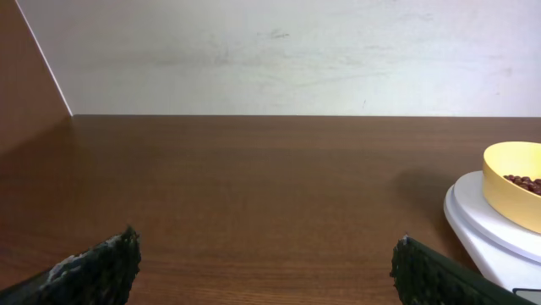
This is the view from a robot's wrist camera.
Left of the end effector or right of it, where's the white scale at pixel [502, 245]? Right
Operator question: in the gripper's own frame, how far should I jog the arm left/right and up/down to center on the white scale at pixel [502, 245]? Right 0.224 meters / down 0.123 meters
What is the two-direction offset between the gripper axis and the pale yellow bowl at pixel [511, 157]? Right 0.281 meters / down 0.072 meters
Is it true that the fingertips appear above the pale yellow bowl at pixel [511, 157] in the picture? No
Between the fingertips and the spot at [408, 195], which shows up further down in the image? The fingertips
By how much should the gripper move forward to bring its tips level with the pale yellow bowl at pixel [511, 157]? 0.212 meters
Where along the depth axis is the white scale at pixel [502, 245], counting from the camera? 0.262 meters
